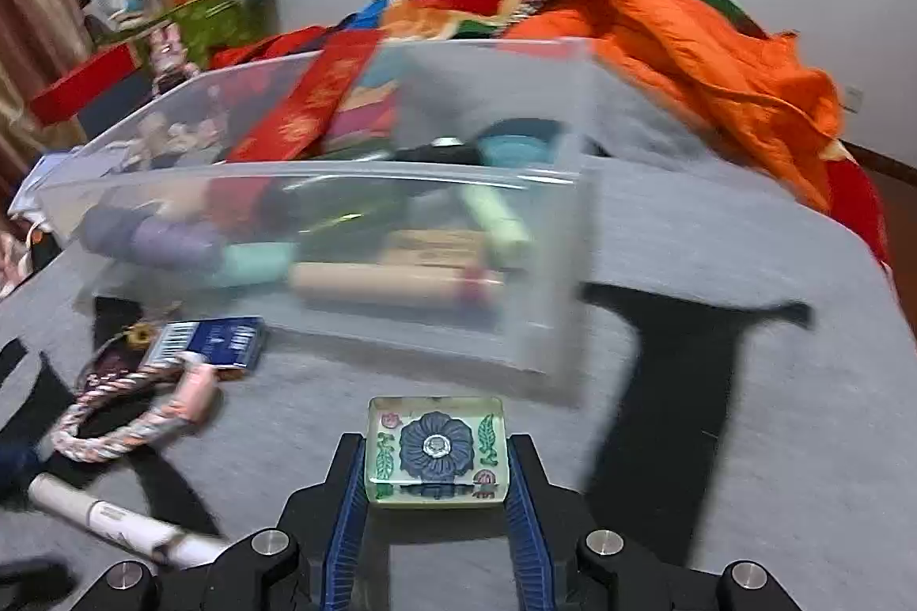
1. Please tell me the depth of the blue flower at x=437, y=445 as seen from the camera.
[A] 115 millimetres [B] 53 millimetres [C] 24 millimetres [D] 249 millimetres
[A]
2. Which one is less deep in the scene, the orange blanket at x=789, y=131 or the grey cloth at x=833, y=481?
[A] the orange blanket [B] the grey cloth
[B]
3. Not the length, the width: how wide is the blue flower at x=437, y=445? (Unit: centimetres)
1.8 centimetres
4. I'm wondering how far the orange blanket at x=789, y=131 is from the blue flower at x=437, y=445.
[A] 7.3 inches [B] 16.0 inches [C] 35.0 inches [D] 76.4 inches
[B]
